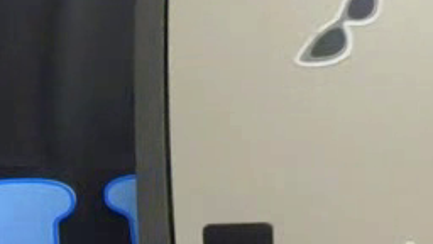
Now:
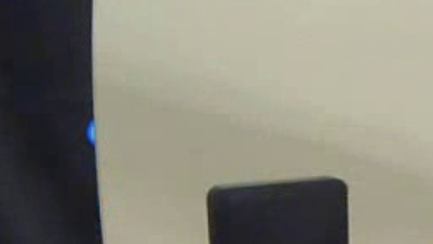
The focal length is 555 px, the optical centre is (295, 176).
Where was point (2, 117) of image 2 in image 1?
out of view
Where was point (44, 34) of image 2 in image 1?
out of view
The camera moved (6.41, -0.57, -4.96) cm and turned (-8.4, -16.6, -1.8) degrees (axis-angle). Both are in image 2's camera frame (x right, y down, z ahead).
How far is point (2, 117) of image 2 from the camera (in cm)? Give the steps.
Same point in image 1: out of view, so can't triangulate
Depth ~ 83.2 cm
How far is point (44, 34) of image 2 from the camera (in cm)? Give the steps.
Same point in image 1: out of view, so can't triangulate
Depth ~ 81.6 cm
